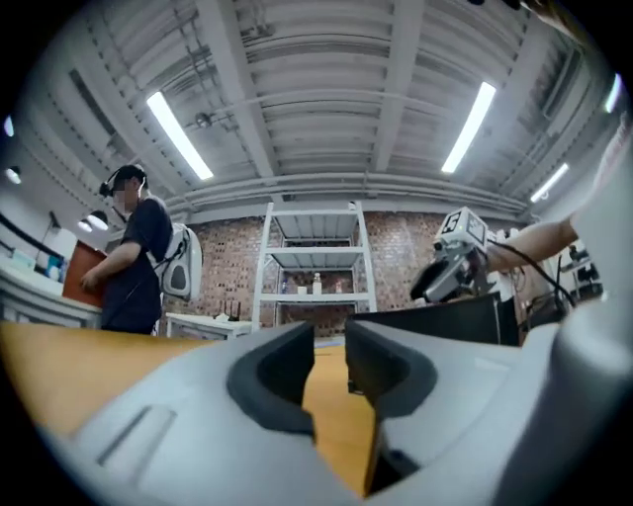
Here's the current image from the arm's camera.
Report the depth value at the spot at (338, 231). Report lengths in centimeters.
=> Approx. 185.3 centimeters
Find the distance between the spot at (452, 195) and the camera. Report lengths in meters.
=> Approx. 1.908 meters
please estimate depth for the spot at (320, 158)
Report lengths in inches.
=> Approx. 77.9 inches
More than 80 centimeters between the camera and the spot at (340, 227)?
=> Yes
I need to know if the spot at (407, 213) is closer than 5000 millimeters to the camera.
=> Yes
